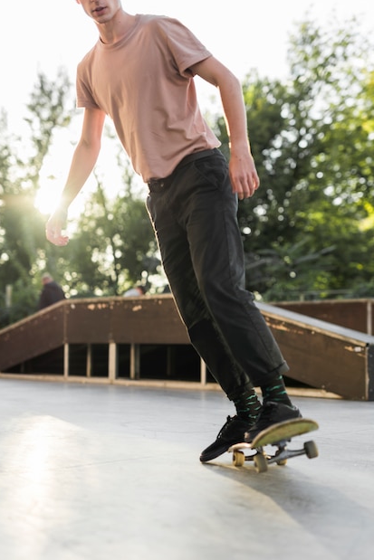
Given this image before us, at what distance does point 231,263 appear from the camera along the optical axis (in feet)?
8.63

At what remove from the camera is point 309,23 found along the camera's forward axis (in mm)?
30609

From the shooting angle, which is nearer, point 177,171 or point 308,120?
point 177,171

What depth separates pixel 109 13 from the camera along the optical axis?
111 inches

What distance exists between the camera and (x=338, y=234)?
29313 mm

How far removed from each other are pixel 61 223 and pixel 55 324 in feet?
21.7

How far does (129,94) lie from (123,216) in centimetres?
2586

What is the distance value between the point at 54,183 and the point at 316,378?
84.7ft

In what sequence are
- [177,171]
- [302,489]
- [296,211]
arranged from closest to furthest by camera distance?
1. [302,489]
2. [177,171]
3. [296,211]

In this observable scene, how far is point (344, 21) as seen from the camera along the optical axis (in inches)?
1203

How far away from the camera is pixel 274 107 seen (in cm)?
2857

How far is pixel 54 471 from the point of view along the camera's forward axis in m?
2.57

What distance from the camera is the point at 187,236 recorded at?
9.19 feet

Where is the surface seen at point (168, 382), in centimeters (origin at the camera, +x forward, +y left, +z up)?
(792, 19, -109)

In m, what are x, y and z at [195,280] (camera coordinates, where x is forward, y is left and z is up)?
(2.86, -0.03, 0.00)

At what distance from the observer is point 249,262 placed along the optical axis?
24.7m

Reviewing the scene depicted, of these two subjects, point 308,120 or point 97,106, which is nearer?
point 97,106

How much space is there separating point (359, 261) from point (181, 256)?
1045 inches

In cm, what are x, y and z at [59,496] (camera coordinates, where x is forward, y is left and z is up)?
(216, 37, -63)

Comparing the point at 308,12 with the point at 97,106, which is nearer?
the point at 97,106

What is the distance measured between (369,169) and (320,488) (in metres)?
30.4

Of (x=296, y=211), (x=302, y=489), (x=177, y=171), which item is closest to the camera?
(x=302, y=489)

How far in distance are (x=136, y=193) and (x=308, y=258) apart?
9.80 m
